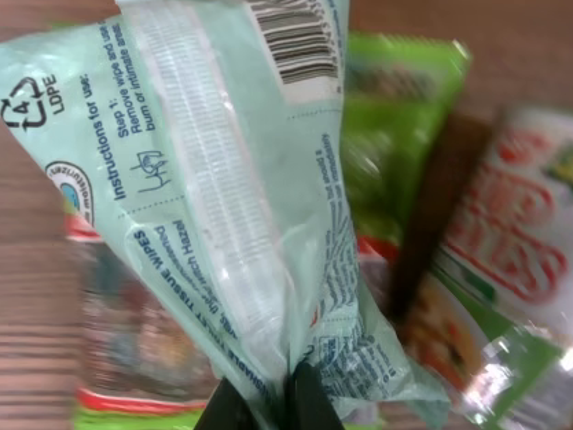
Give the depth of the green packet at (404, 70) relative to the camera. A rough figure will do. Tell me briefly. Answer: Depth: 16 cm.
Find the gripper displacement, left-right and up-down in the camera view, that aligns it with the green packet at (404, 70). A rough figure will do. Tell me briefly. Answer: Shift 5 cm to the right and 5 cm up.
